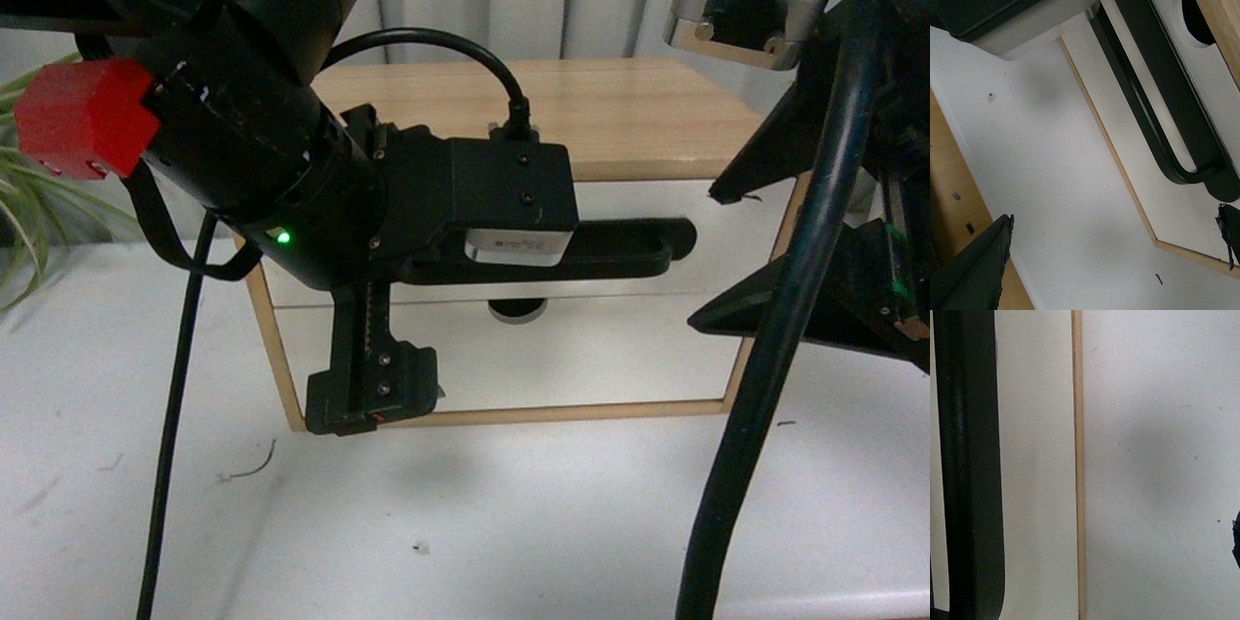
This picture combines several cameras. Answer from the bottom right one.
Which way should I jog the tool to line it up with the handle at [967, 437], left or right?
left
